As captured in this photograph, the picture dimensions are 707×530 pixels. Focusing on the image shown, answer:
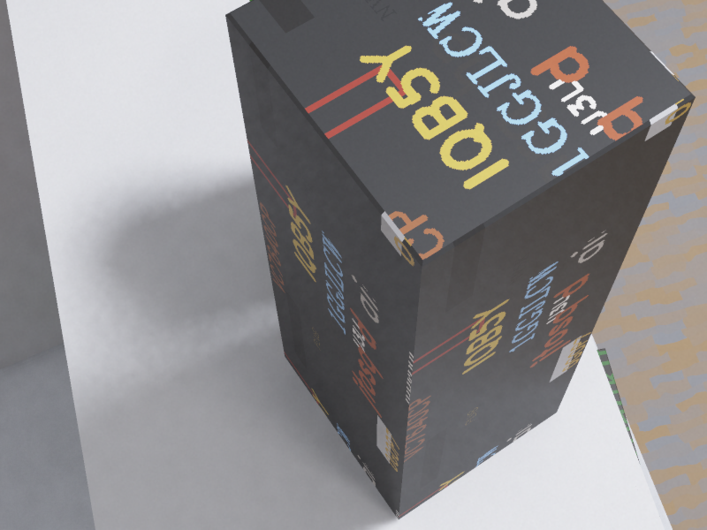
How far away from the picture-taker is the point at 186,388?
0.422 meters

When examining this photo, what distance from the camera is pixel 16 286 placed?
72.2 centimetres

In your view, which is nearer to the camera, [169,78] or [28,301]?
[169,78]

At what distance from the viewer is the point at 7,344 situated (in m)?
0.777

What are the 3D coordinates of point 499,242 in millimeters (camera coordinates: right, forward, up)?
(29, 238, 5)

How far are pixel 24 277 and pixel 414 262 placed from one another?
535mm

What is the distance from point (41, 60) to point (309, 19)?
26.6cm

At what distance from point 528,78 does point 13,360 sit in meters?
0.628

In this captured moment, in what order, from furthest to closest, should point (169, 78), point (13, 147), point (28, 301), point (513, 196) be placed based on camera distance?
1. point (28, 301)
2. point (13, 147)
3. point (169, 78)
4. point (513, 196)

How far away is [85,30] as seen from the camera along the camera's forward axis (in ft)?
1.607

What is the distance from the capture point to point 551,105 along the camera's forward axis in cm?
23.7

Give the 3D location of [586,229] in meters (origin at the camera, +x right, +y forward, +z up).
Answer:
(0.052, 0.266, 0.008)

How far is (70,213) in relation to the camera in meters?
0.453

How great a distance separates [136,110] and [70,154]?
0.103 feet

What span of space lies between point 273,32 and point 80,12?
10.71 inches

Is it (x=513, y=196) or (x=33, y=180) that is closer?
(x=513, y=196)

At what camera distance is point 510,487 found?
0.405 metres

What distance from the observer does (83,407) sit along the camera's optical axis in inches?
16.49

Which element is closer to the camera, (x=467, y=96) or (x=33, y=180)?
(x=467, y=96)

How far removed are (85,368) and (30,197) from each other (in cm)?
25.0

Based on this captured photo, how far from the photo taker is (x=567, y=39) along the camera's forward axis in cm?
24.4

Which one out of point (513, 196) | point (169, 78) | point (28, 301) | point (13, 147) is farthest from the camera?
point (28, 301)

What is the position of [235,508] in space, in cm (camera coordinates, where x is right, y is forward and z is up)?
(-4.0, 40.3, -8.2)
